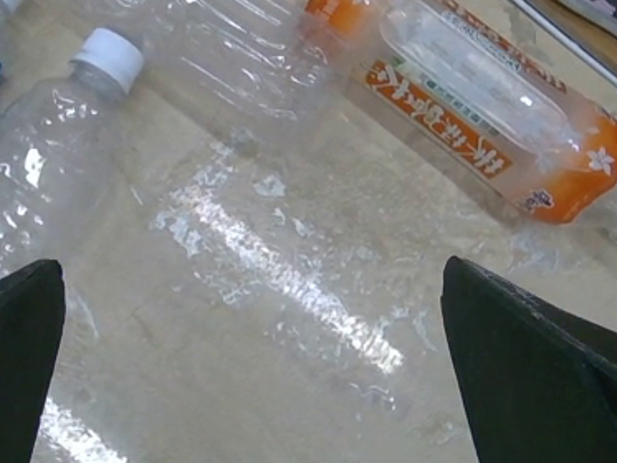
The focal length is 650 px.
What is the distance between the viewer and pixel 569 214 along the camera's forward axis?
33.0 cm

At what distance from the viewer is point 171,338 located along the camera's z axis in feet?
1.103

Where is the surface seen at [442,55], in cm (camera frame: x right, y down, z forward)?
(6.4, -8.4, 31.2)

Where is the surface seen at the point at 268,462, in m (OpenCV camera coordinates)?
(-0.021, 0.117, 0.337)

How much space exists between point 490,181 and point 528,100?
4.7 centimetres

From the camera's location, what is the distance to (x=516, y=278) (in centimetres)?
36.9

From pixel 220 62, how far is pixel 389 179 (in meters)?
0.119

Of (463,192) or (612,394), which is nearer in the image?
(612,394)

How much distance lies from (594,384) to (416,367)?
10.85 inches

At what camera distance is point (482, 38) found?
1.037 ft

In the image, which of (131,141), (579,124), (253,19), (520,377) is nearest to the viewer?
(520,377)

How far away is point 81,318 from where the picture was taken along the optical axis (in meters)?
0.330

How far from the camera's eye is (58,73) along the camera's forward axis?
0.344m

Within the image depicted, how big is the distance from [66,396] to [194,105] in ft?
0.546

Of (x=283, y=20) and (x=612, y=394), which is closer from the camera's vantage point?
(x=612, y=394)

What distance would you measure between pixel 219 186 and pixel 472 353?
0.776ft

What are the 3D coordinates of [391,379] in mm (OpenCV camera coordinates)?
(43, 77, 352)

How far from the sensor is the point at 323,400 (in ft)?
1.131

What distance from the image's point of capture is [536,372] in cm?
10.2

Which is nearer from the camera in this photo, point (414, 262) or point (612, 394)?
point (612, 394)

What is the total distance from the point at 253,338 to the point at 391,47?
16.3 centimetres

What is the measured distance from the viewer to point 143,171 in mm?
344

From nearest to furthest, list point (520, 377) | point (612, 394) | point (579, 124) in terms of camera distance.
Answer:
point (612, 394)
point (520, 377)
point (579, 124)
